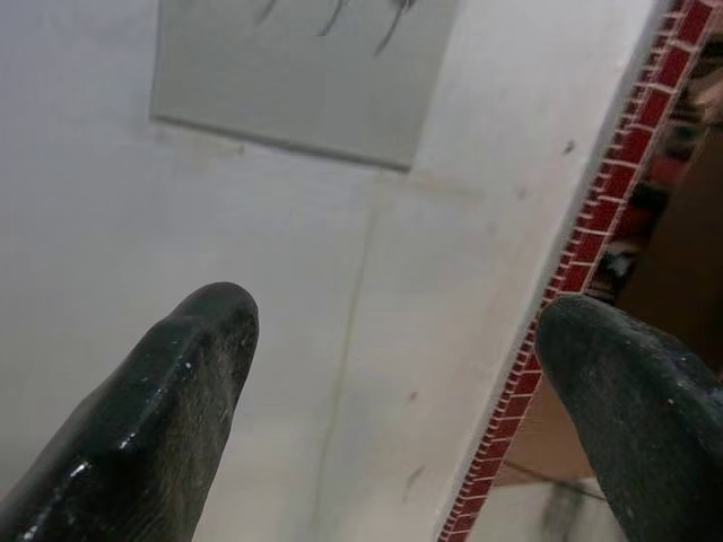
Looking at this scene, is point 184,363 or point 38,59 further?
point 38,59

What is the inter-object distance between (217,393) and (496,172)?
23.52 inches

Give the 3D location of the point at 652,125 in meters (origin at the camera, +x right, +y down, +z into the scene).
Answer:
(0.406, -0.205, 0.642)

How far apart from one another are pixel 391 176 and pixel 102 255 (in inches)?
13.71

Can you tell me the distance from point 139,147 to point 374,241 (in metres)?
0.294

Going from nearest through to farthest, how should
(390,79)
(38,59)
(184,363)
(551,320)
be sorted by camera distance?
(184,363), (551,320), (38,59), (390,79)

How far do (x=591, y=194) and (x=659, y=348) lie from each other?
67.6 cm

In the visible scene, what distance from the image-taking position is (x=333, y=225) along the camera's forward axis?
0.579 meters

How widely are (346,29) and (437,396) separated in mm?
581

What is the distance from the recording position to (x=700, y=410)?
0.205 feet

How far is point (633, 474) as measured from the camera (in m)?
0.071

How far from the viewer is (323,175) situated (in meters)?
0.545

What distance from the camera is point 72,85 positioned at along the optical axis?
1.420ft

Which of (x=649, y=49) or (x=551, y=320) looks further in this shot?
(x=649, y=49)

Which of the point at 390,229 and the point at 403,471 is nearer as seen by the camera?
the point at 390,229

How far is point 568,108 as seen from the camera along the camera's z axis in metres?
0.614

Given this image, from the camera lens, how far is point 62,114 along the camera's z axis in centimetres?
44.2

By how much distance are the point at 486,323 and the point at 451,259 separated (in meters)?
0.150

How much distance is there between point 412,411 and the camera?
30.91 inches

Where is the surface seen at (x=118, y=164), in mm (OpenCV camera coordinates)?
(-256, -111, 475)

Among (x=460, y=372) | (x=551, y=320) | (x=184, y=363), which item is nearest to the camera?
(x=184, y=363)

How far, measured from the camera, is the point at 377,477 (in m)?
0.829

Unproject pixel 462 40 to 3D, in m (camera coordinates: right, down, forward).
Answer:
(0.113, -0.265, 0.524)
